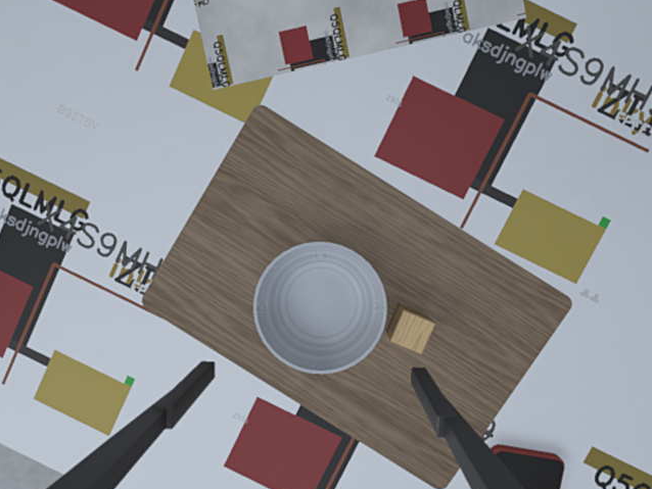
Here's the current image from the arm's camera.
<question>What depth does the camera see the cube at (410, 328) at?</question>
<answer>About 26.3 centimetres</answer>
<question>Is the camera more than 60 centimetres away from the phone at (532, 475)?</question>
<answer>No</answer>
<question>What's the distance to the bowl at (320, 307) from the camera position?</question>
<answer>About 29.4 centimetres</answer>
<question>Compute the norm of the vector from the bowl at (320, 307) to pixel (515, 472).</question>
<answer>About 24.6 centimetres</answer>
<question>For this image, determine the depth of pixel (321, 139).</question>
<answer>About 29.1 centimetres</answer>
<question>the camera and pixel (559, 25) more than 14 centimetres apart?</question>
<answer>Yes</answer>
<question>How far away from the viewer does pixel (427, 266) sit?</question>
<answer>About 29.0 centimetres</answer>
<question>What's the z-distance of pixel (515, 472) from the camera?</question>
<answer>About 28.6 centimetres</answer>
